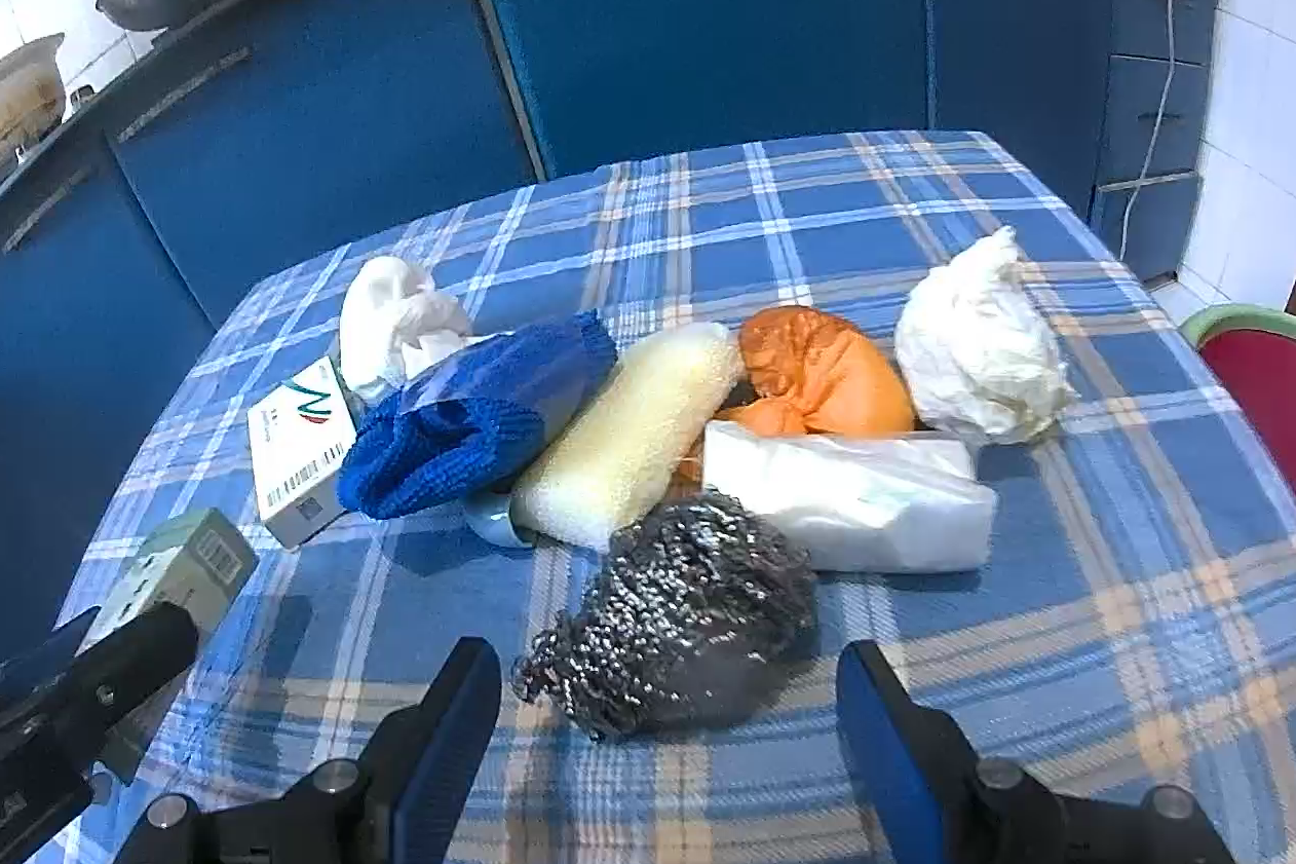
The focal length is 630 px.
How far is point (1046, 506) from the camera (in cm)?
15.7
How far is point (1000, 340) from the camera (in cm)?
13.9
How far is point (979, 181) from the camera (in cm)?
28.7
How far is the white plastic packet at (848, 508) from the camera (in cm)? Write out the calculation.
Physical size ≈ 3.3 cm
Edges: (845, 574), (852, 439)
Size in pixels = sqrt((852 - 845)^2 + (574 - 439)^2) = 135 px
Distance = focal length * physical size / size in pixels = 630 * 3.3 / 135 = 15.4 cm
